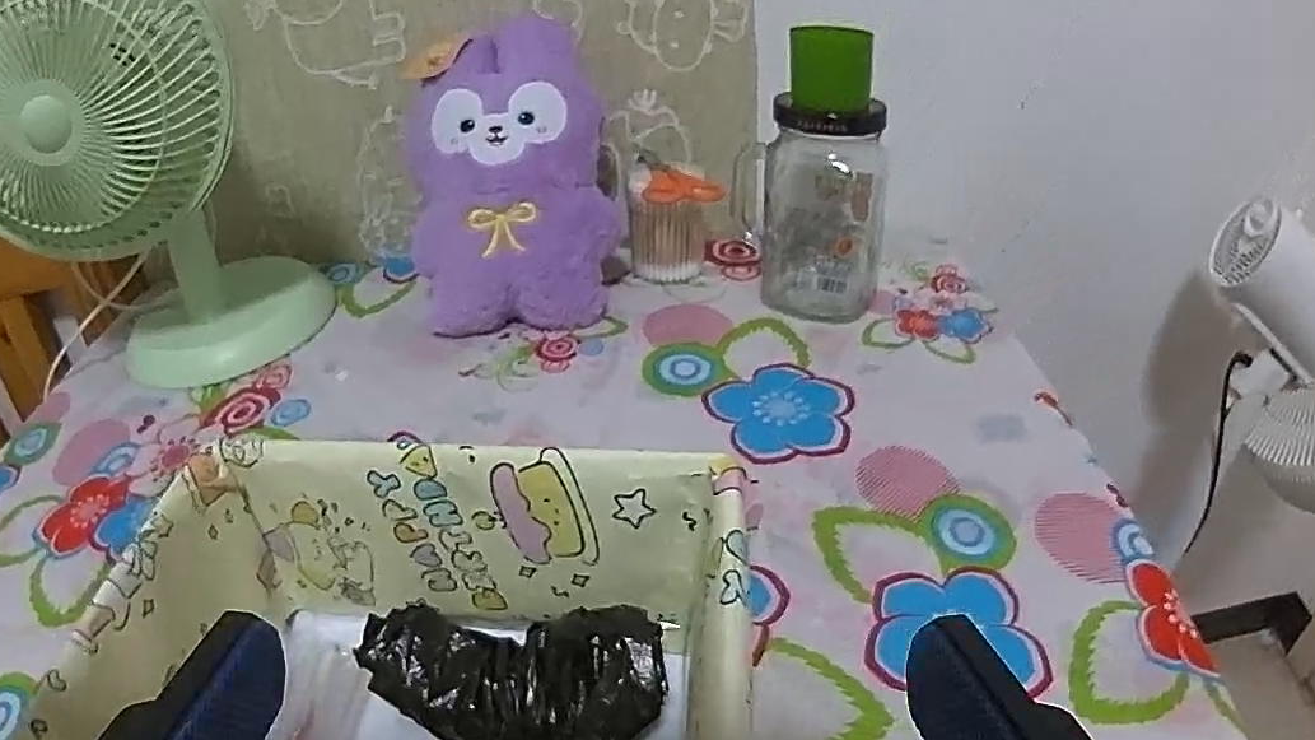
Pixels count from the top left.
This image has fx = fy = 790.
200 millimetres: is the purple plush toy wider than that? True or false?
false
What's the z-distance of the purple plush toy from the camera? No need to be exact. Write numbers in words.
four hundred seventy-eight millimetres
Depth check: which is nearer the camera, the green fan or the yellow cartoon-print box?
the yellow cartoon-print box
